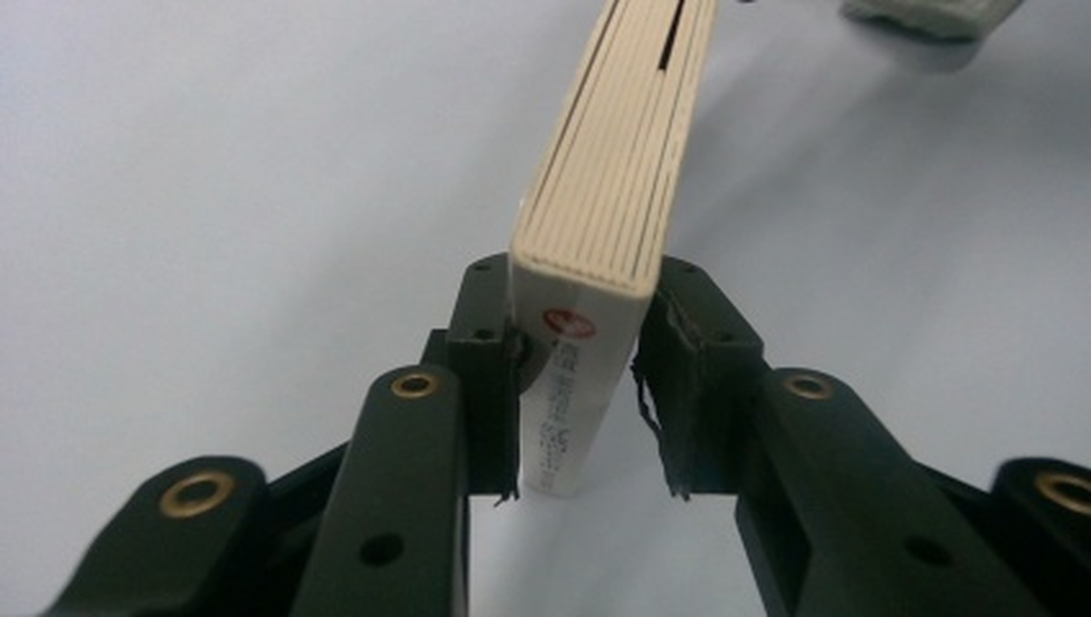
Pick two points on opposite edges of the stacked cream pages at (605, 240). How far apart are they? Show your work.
True size ~ 2.1 cm
Opposite edges: (517, 222), (663, 253)
Size in the image = sqrt((663 - 517)**2 + (253 - 222)**2) = 149 px
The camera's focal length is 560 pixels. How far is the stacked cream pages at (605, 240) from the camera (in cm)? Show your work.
Depth = focal length * true size / size in the image = 560 * 2.1 / 149 = 7.9 cm
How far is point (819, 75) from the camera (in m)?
0.261
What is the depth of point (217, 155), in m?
0.234
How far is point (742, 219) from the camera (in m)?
0.222
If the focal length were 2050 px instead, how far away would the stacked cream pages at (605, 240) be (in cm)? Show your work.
Depth = focal length * true size / size in the image = 2050 * 2.1 / 149 = 28.9 cm
